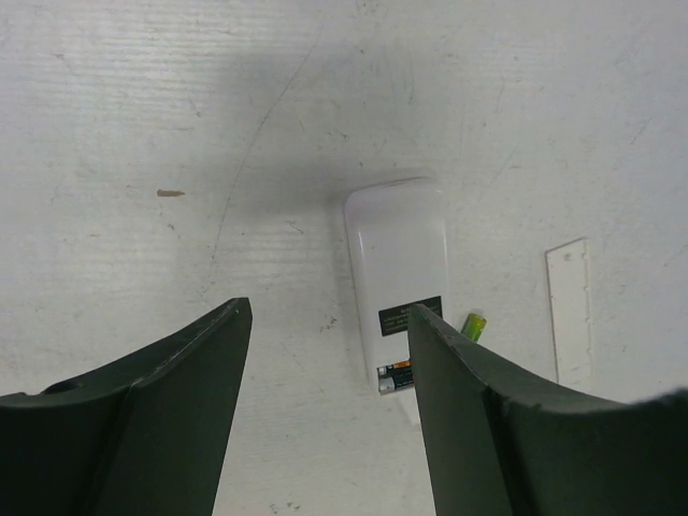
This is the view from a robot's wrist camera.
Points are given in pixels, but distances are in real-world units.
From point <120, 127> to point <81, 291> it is 86 mm.
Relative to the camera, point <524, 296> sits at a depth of 273 mm.
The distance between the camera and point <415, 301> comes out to 236 mm.
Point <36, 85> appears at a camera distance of 178 mm.
